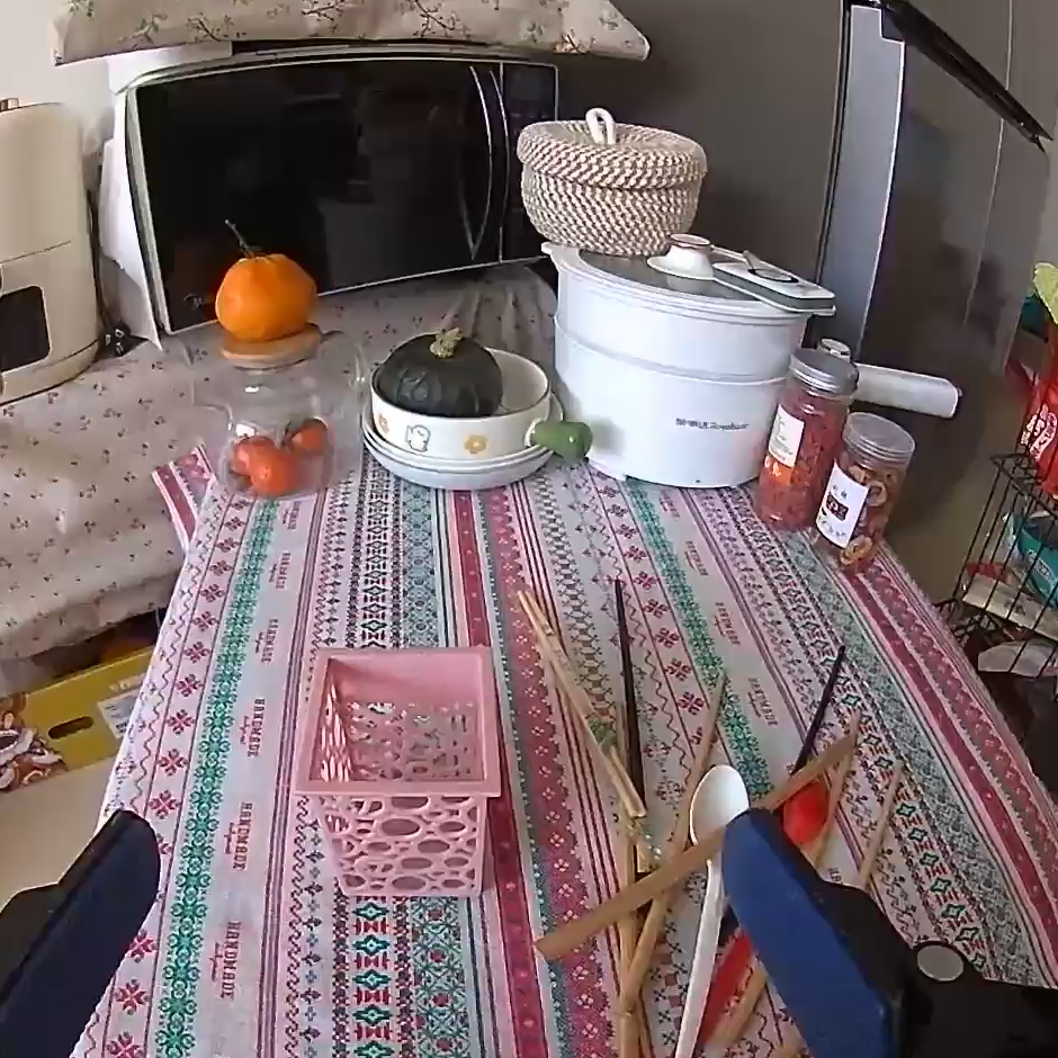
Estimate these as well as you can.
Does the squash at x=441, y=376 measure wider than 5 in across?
no
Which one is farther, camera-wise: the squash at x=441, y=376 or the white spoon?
the squash
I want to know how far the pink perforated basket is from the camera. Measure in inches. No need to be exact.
around 13 in
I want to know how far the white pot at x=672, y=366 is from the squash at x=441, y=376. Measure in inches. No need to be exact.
around 7 in
